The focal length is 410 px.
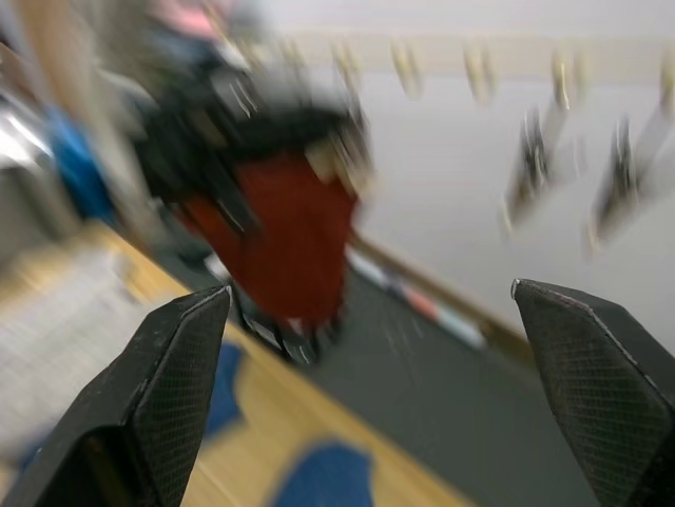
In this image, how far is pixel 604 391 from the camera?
69 mm

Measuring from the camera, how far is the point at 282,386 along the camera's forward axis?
1.197 feet

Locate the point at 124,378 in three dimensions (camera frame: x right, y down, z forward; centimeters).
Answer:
(-3.3, 2.0, 6.3)

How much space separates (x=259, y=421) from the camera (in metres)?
0.339

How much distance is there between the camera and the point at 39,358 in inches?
14.41

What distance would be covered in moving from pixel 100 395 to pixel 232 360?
33.4cm

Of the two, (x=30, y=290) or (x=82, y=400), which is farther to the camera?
(x=30, y=290)

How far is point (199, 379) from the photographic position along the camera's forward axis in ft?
0.271

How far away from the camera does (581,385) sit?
0.075 meters

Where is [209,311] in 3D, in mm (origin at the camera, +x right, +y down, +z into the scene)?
(-28, 13, 90)

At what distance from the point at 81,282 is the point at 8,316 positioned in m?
0.070

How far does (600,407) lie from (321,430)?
297 millimetres

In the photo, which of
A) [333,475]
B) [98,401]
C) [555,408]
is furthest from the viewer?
[333,475]

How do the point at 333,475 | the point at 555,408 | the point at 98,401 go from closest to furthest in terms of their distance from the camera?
1. the point at 98,401
2. the point at 555,408
3. the point at 333,475

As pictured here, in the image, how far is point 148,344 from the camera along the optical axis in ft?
0.230

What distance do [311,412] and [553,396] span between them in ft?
0.947

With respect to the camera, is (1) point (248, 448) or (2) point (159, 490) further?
(1) point (248, 448)

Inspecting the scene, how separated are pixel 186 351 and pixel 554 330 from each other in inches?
2.94

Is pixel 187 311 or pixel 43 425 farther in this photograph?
pixel 43 425

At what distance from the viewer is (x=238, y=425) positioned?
336mm

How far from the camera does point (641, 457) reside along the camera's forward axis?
6.2cm

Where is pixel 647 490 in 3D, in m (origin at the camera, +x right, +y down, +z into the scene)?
(0.047, 0.036, 0.061)

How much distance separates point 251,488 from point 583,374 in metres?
0.293
